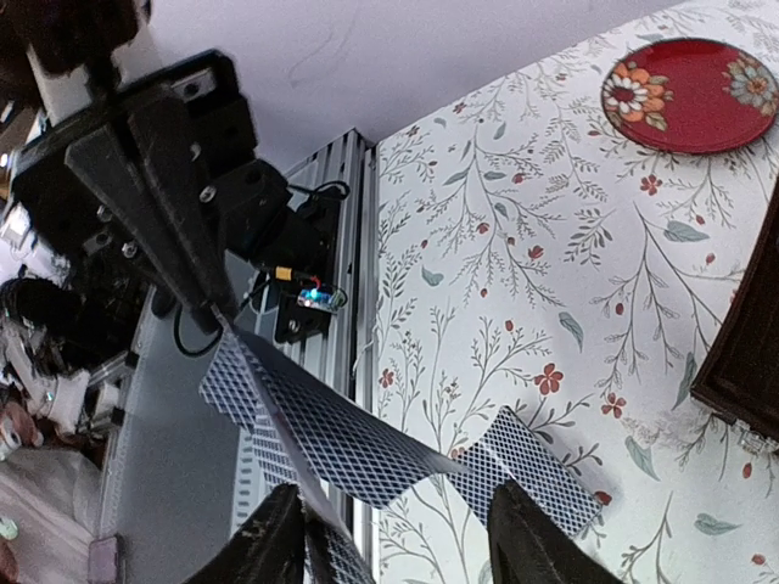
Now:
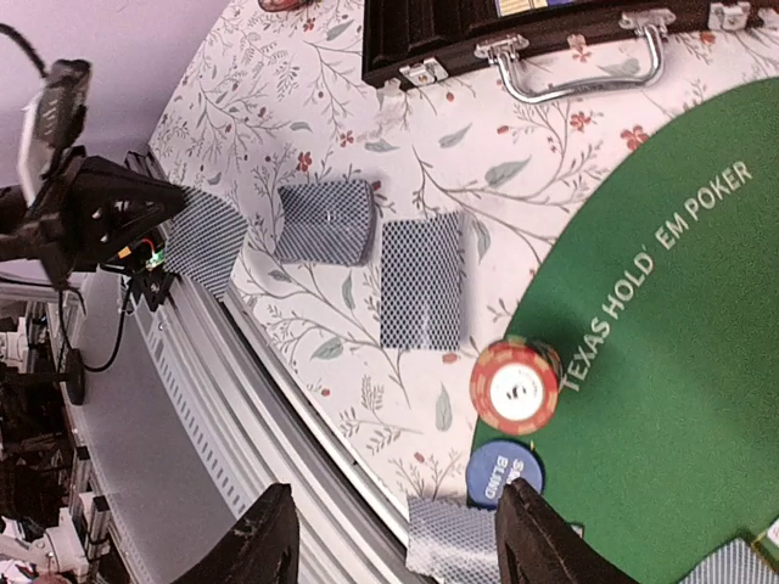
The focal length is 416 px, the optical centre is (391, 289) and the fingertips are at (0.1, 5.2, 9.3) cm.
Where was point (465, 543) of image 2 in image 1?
out of view
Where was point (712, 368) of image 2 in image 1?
out of view
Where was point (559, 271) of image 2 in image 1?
out of view
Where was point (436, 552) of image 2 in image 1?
out of view
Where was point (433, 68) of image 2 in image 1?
[766, 447]
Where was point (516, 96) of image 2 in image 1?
out of view
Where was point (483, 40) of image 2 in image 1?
out of view
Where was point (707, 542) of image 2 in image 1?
out of view
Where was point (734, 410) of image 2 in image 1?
out of view
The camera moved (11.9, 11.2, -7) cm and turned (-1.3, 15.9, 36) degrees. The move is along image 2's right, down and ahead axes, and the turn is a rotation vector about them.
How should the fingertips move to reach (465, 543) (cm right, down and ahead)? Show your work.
In image 1: out of view, so can't triangulate
Depth: about 22.4 cm
Right of the camera: about 4.6 cm
Down from the camera: about 15.9 cm
From the fingertips = (right, down, depth) - fingertips = (4.6, 15.9, 22.4) - (0.1, 5.2, 9.3) = (4.5, 10.7, 13.1) cm
Would closing now pinch that exact spot? no
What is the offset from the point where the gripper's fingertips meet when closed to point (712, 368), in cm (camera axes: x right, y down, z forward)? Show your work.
In image 1: out of view, so can't triangulate
Depth: about 16.8 cm
Right of the camera: about 16.6 cm
Down from the camera: about 4.1 cm
From the fingertips = (right, down, depth) - fingertips = (16.6, 4.1, 16.8) - (0.1, 5.2, 9.3) = (16.5, -1.1, 7.5) cm
Would closing now pinch that exact spot? no
